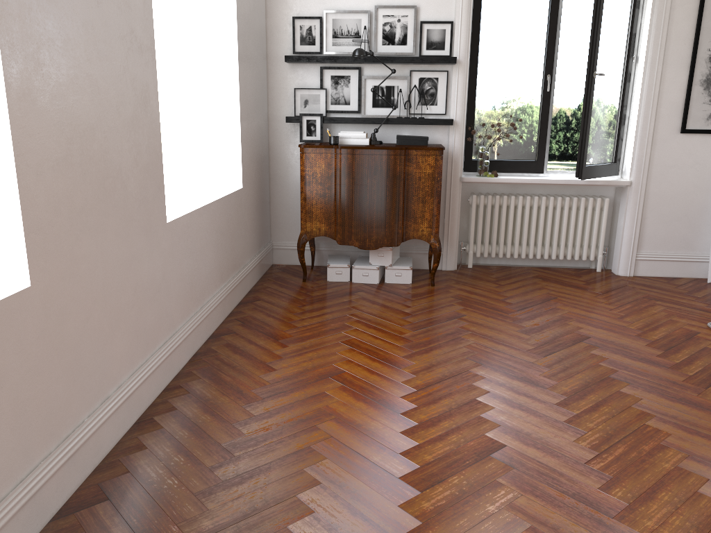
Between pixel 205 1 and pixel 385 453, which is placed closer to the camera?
pixel 385 453

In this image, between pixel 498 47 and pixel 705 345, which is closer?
pixel 705 345

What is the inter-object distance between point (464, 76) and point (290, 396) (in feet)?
11.7

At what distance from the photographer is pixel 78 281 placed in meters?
2.46

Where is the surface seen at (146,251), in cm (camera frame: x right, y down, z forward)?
(-106, -14, 311)

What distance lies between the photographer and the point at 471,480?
8.42 feet

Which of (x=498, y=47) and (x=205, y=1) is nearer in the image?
(x=205, y=1)

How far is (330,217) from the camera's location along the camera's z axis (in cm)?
533

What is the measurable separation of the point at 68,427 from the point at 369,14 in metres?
4.39

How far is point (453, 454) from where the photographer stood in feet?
9.06

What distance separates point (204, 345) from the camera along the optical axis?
13.1 ft

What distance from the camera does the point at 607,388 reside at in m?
3.46

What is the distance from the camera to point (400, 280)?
18.1 feet

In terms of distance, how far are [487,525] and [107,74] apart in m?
2.40

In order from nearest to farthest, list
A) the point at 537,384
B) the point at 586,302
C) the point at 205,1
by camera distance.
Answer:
1. the point at 537,384
2. the point at 205,1
3. the point at 586,302

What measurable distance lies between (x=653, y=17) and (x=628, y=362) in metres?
3.26

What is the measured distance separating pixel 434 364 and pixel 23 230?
7.91 feet

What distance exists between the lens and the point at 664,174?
5638 millimetres

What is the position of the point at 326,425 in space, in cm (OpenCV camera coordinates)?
(-14, 71, 300)

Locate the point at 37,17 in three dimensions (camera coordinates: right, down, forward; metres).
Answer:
(-1.10, -0.91, 2.13)

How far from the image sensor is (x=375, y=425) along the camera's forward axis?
3.01 metres

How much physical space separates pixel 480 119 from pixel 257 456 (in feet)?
14.0

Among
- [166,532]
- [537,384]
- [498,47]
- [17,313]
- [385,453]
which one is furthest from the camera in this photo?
[498,47]
